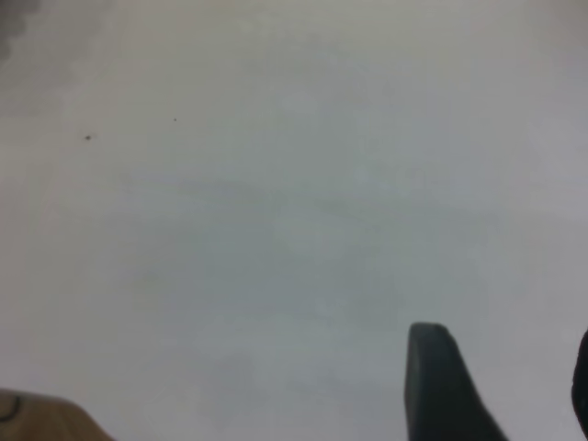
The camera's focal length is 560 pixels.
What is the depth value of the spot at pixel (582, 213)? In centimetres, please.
50.2
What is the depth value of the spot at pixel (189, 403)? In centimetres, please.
41.8
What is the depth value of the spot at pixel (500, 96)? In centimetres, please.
57.3
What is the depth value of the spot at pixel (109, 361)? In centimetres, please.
43.4
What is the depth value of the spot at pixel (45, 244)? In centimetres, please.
48.7
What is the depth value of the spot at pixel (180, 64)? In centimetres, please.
59.7
